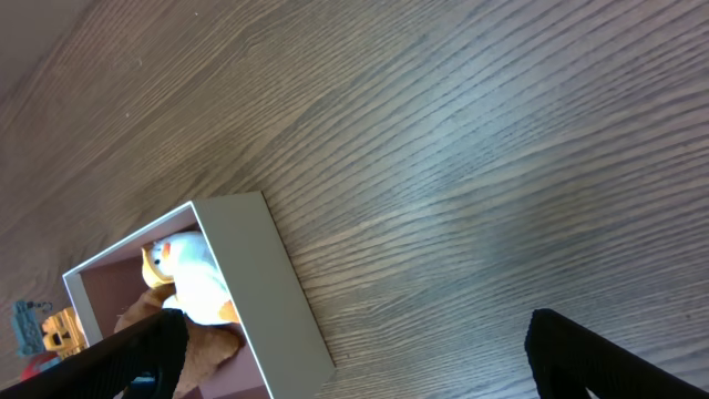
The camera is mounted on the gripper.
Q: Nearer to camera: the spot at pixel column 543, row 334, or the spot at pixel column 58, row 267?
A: spot at pixel column 543, row 334
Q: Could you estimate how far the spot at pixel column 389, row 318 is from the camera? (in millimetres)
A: 324
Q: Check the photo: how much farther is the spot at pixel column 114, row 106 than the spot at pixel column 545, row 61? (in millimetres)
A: 171
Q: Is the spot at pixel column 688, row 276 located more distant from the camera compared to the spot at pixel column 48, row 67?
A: No.
